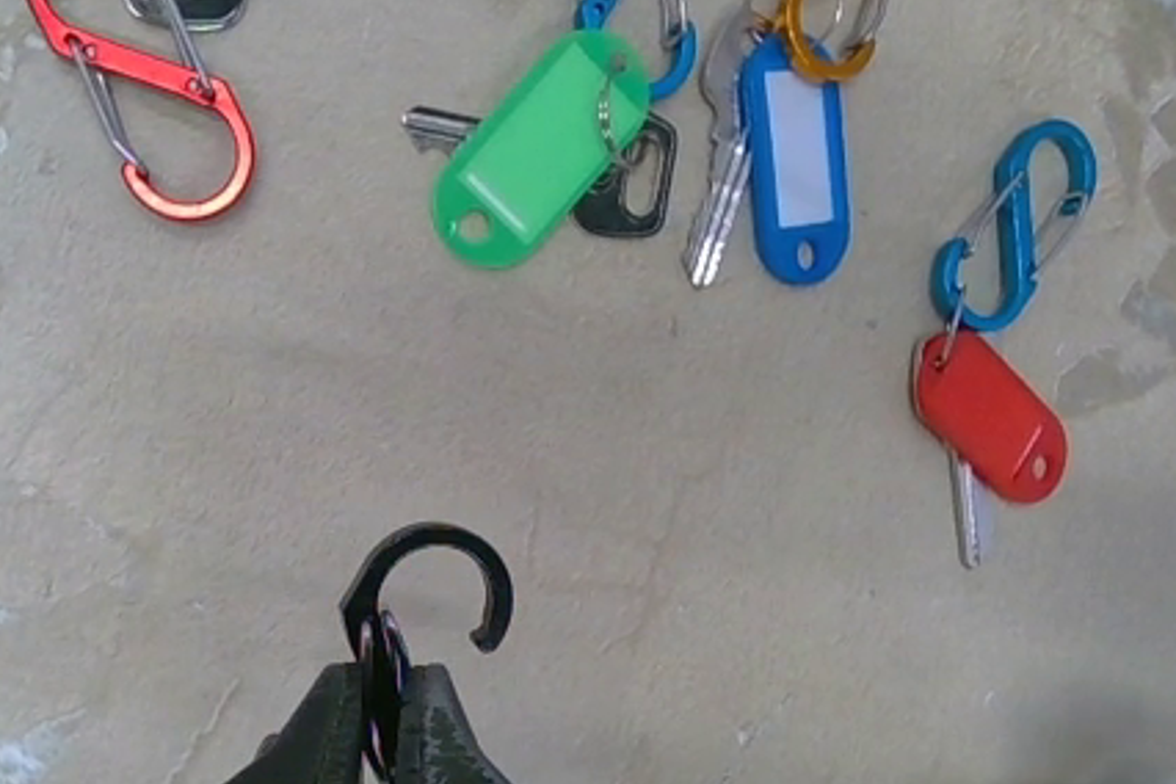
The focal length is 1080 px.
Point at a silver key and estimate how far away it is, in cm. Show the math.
Position in the image: (730, 150)
Opposite edges: (711, 284), (736, 14)
Size in the image = √((736 − 711)² + (284 − 14)²) = 271 px
Actual size ≈ 5.1 cm
Depth = focal length × actual size / size in the image = 1080 × 5.1 / 271 = 20.3 cm
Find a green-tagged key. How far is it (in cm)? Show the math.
Position in the image: (528, 164)
Opposite edges: (453, 248), (630, 51)
Size in the image = √((630 − 453)² + (248 − 51)²) = 265 px
Actual size ≈ 4.8 cm
Depth = focal length × actual size / size in the image = 1080 × 4.8 / 265 = 19.6 cm
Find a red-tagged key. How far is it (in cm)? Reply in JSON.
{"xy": [975, 404], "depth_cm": 22.8}
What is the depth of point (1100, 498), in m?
0.25
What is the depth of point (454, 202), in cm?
19.2
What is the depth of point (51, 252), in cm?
17.6
